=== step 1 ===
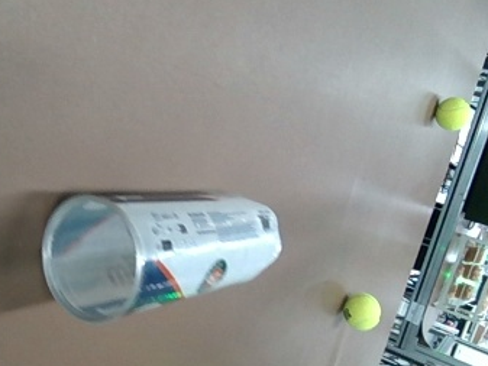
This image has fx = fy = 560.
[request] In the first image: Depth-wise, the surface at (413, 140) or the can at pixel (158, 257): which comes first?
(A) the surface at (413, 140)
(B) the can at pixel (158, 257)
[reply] (B)
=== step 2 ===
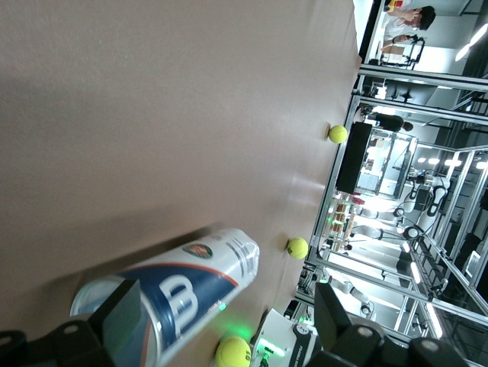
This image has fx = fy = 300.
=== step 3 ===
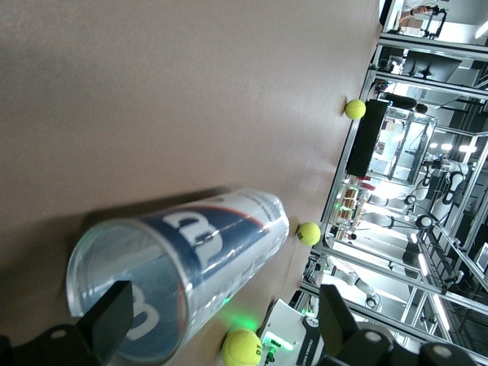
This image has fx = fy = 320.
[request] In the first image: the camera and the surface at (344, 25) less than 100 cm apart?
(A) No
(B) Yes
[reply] (B)
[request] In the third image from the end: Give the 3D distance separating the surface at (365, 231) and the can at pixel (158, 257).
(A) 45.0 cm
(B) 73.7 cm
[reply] (B)
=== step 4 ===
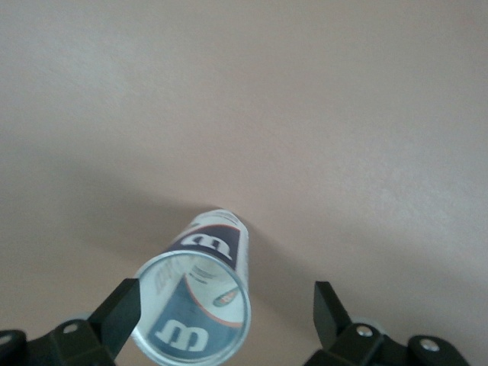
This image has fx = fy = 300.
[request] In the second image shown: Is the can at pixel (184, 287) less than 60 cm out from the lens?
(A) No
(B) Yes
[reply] (B)
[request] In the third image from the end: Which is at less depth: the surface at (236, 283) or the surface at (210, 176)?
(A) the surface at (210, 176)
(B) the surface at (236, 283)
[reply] (B)
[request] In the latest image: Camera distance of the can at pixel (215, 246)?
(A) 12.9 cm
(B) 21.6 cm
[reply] (B)
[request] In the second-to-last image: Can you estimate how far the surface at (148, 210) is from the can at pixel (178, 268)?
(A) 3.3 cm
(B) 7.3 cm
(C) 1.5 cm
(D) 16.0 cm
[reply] (B)
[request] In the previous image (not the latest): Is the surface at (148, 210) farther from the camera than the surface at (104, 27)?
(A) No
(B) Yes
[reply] (B)
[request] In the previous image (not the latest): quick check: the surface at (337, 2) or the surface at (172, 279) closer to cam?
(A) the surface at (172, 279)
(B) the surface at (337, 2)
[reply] (A)
